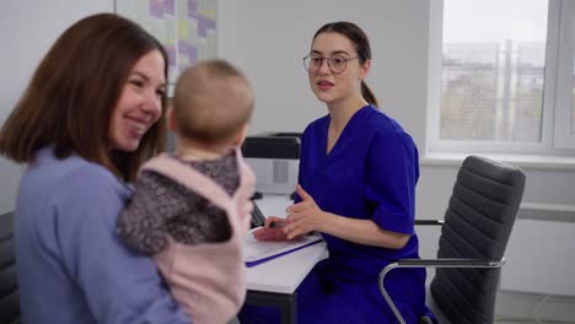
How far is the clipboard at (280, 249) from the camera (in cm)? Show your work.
Edges: (245, 262), (320, 235)
Physical span ≈ 21.8 cm
Span in pixels = √((320 - 245)² + (262 - 235)²) = 80 px
Focal length ≈ 540 px
Distance = focal length · physical span / span in pixels = 540 · 21.8 / 80 = 147.2 cm
